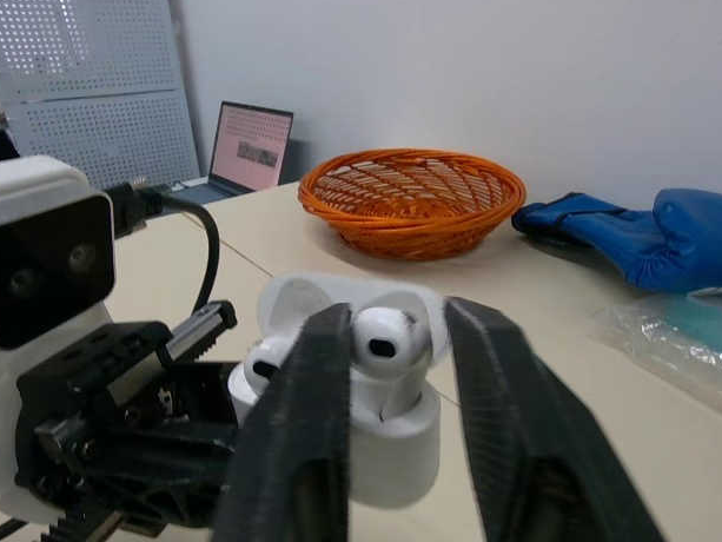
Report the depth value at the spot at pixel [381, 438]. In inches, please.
It's 4.3 in away.
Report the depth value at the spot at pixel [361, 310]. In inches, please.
It's 4.4 in away.
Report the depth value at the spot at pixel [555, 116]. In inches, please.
It's 24.7 in away.
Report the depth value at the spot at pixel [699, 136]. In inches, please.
It's 20.1 in away.
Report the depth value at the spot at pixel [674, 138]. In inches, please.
It's 20.8 in away.
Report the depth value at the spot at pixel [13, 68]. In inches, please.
It's 45.3 in away.
